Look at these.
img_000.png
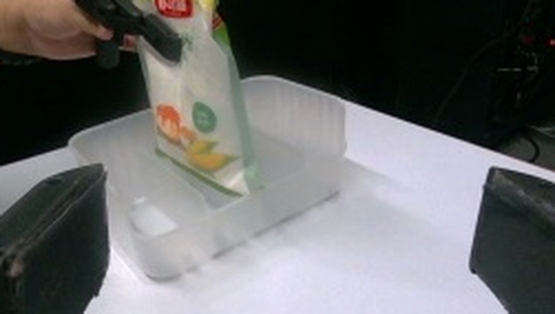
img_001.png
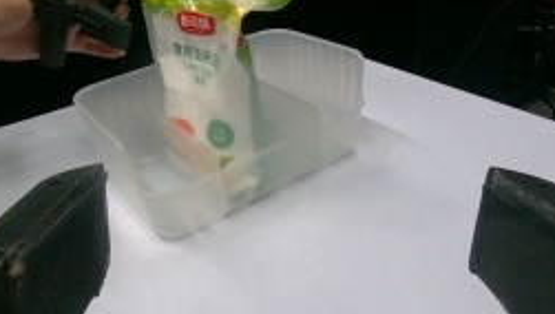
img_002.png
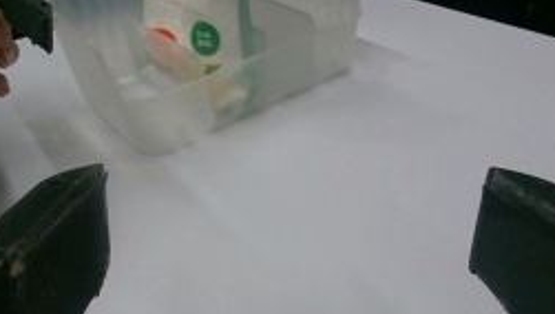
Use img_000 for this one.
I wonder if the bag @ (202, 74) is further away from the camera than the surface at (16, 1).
no

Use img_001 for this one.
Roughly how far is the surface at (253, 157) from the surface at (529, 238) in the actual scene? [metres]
Best guess: 0.301 metres.

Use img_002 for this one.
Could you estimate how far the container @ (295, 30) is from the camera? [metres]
Approximately 0.400 metres.

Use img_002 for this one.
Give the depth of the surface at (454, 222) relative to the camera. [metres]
0.283 metres or so.

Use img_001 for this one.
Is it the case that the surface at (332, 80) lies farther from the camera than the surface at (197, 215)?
yes

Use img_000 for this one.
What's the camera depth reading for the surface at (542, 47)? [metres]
Estimated at 1.950 metres.

